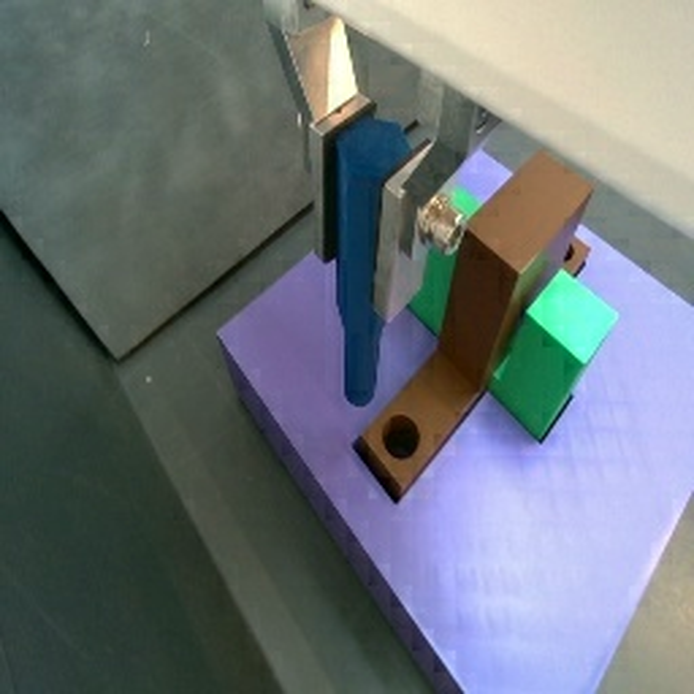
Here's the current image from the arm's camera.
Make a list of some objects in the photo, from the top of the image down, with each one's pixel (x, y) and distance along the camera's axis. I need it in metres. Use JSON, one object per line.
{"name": "dark gray plate", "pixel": [147, 147], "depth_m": 0.315}
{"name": "brown plastic bracket", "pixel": [524, 234], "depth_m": 0.182}
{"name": "green plastic block", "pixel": [429, 304], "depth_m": 0.250}
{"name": "green plastic block", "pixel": [565, 326], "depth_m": 0.190}
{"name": "purple base block", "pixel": [513, 565], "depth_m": 0.199}

